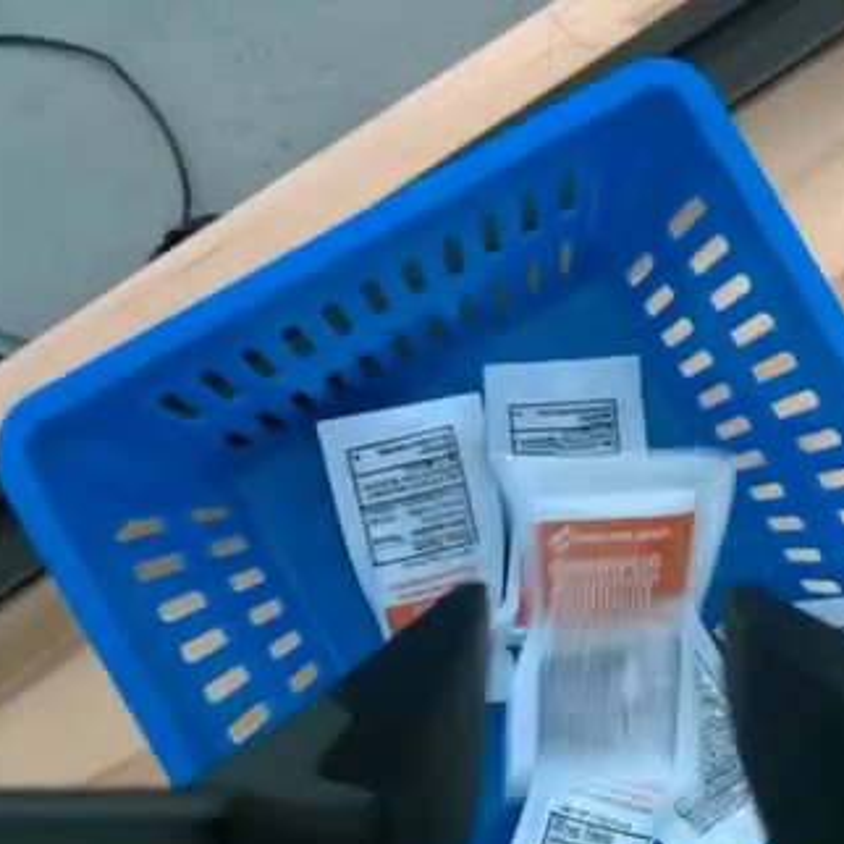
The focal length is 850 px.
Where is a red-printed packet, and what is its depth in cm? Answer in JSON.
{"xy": [617, 520], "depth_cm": 14.6}
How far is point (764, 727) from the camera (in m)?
0.09
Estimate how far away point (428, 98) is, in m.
0.17
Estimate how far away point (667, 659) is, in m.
0.16
